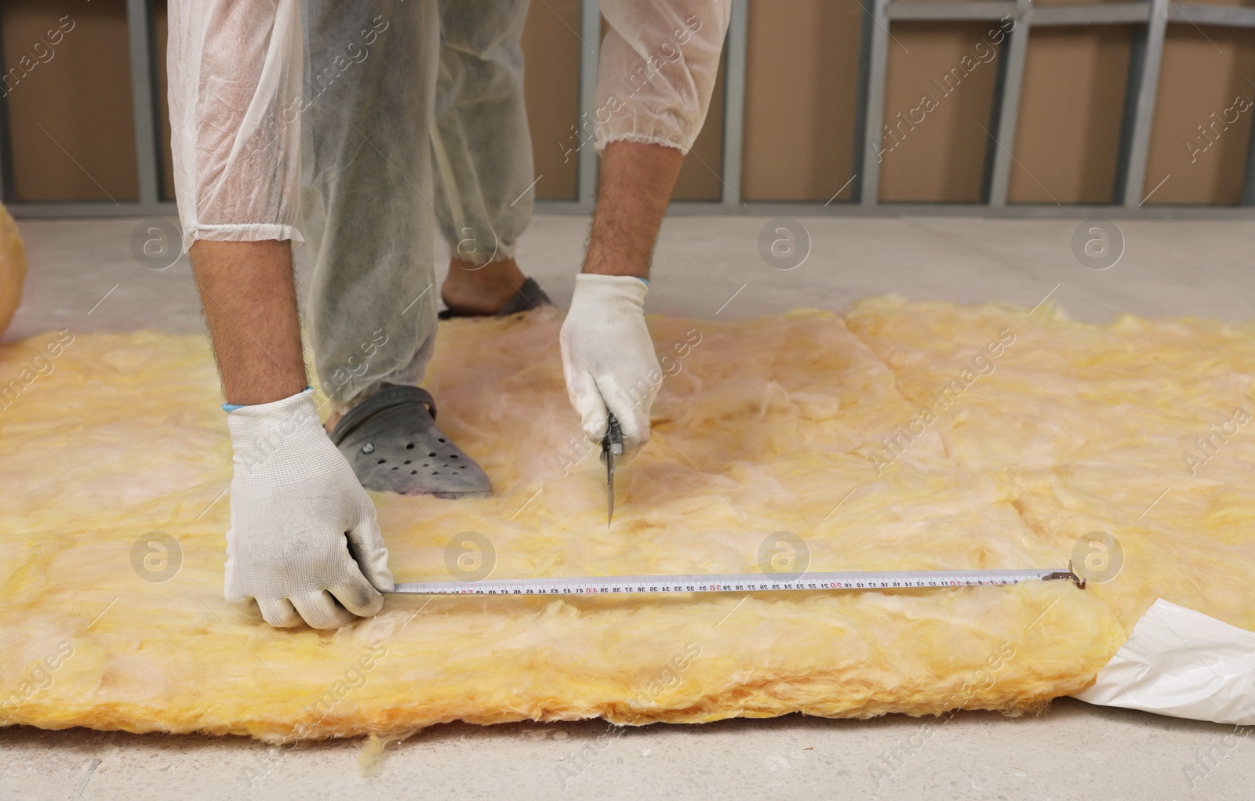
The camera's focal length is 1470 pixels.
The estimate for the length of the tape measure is 53.3 cm.
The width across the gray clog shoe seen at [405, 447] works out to 10.2 cm.
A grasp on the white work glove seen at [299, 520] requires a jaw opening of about 11.1 cm.
